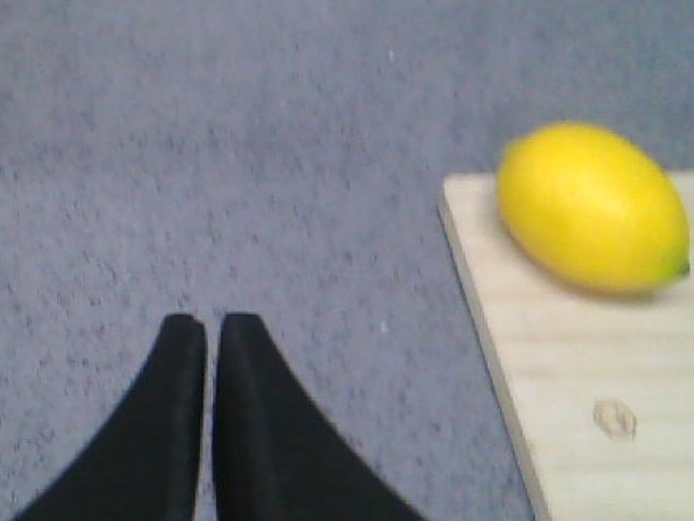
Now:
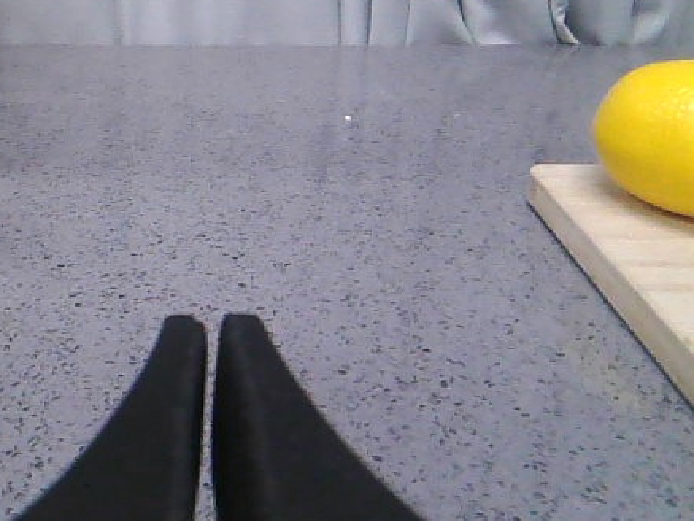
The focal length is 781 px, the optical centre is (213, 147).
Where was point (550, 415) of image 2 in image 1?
[418, 499]
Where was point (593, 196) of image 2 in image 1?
[489, 233]
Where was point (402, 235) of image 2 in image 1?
[325, 263]
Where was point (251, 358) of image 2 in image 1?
on the gripper
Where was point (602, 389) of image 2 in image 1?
[461, 467]
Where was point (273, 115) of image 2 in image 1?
[218, 58]
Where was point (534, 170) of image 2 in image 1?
[446, 185]
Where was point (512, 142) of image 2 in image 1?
[440, 104]
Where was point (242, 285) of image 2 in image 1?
hidden
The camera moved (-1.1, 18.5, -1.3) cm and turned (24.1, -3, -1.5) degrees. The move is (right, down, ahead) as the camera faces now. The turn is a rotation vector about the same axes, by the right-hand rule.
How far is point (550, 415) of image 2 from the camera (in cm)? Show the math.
In image 1: (418, 499)
Lens distortion: small
With the camera's turn undone = (418, 499) rotated by (-24.1, 3, 1.5) degrees = (532, 1049)
Disparity in y = 1049 - 415 = 634 px
Pixels from centre = 1049 - 147 = 902 px
Depth = (focal length * move down - pixels from centre * move ahead) / disparity = (781 * 18.5 - 902 * (-1.3)) / 634 = (14448.5 - (-1172.6)) / 634 = 15621.1 / 634 = 24.6 cm
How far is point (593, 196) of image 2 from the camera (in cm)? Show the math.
In image 1: (489, 233)
Lens distortion: small
With the camera's turn undone = (489, 233) rotated by (-24.1, 3, 1.5) degrees = (577, 621)
Disparity in y = 621 - 196 = 425 px
Pixels from centre = 621 - 147 = 474 px
Depth = (focal length * move down - pixels from centre * move ahead) / disparity = (781 * 18.5 - 474 * (-1.3)) / 425 = (14448.5 - (-616.2)) / 425 = 15064.7 / 425 = 35.4 cm
